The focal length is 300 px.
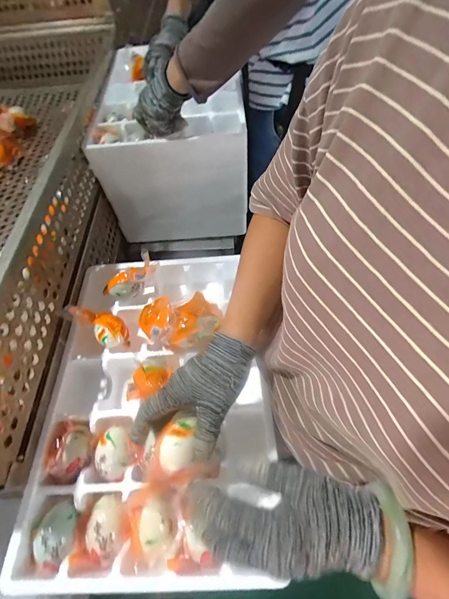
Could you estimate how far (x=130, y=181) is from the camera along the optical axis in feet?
1.891

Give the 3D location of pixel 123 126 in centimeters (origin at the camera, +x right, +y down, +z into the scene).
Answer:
(-20.0, -34.3, 59.5)

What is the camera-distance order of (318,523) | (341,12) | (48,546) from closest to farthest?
(318,523) < (48,546) < (341,12)

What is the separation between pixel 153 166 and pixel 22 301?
0.338 m

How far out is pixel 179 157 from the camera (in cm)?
55.1

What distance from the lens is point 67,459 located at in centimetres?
38.0

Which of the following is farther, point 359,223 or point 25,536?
point 25,536

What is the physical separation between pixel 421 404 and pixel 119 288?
1.399ft

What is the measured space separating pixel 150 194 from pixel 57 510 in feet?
1.719

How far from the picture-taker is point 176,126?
21.36 inches

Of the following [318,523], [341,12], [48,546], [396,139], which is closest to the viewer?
[396,139]

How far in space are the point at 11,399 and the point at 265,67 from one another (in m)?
0.680

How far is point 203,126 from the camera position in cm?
57.7

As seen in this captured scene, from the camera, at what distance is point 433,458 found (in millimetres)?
159

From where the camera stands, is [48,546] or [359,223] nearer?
[359,223]

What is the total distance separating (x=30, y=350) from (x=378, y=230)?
15.79 inches

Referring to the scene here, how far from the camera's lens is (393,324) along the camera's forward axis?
0.177m

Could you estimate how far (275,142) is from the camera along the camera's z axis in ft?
2.053

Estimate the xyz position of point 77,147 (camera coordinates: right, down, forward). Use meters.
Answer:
(-0.271, -0.280, 0.553)

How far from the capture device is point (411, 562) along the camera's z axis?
0.679 ft

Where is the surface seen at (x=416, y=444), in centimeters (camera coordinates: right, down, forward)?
(10.5, 7.9, 16.5)

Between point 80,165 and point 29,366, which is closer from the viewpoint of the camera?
point 29,366

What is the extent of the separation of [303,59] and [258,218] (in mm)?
346
